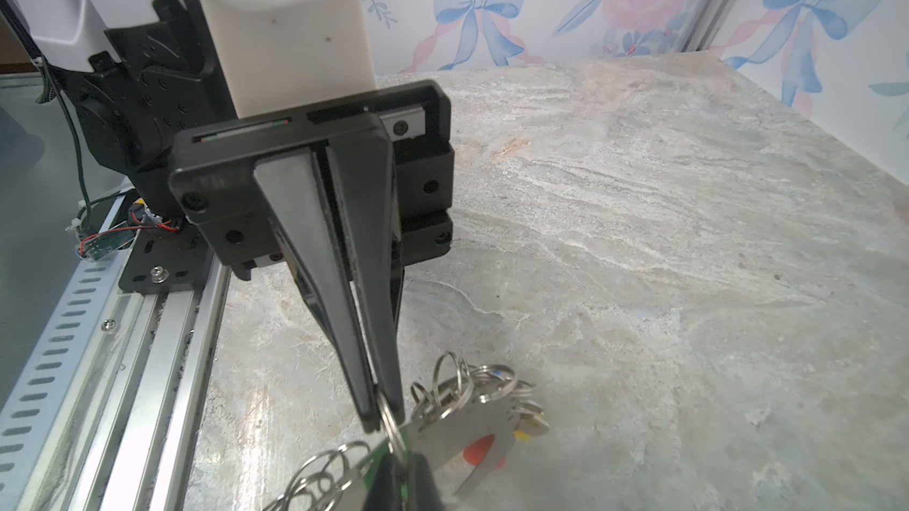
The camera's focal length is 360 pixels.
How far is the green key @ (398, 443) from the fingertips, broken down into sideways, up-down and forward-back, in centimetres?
0.0 centimetres to the right, 0.9 centimetres up, 0.2 centimetres forward
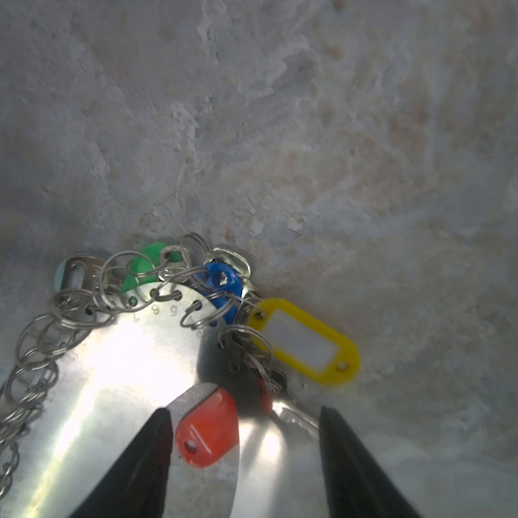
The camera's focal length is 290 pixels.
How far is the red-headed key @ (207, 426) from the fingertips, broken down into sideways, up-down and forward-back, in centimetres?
1.4 centimetres to the left, 2.7 centimetres down, 1.9 centimetres forward
